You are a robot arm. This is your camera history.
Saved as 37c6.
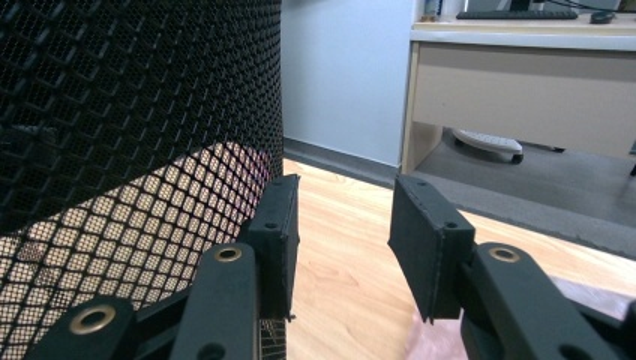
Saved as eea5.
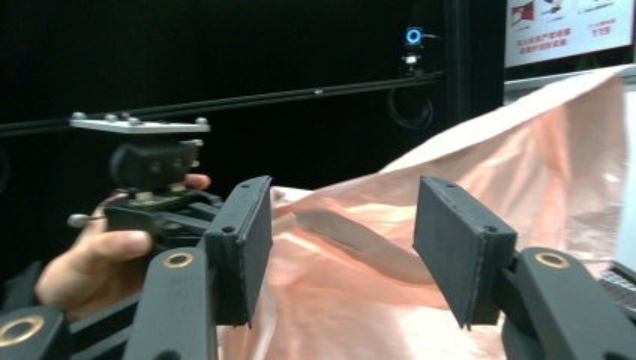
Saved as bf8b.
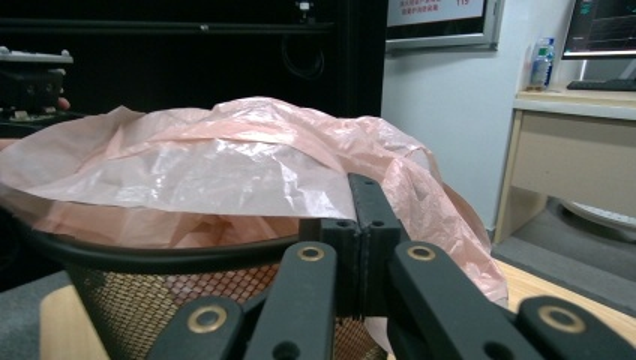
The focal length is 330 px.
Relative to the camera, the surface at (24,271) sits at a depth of 135 centimetres.
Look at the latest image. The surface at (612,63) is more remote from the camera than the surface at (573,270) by 28 centimetres.
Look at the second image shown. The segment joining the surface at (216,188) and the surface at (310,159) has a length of 44 centimetres.
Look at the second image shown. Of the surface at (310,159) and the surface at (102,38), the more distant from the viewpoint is the surface at (310,159).
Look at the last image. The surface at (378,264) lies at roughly 8 centimetres from the camera.
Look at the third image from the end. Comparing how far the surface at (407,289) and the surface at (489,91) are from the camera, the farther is the surface at (489,91).
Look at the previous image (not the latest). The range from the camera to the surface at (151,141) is 24 centimetres.
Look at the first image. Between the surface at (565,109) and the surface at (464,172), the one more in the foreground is the surface at (565,109).
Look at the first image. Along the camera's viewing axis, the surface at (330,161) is 188 centimetres out.
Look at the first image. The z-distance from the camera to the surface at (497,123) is 131 centimetres.
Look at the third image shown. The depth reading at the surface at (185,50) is 130 centimetres.
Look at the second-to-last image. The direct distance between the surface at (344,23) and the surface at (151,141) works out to 137 centimetres.
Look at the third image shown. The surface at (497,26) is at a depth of 134 centimetres.
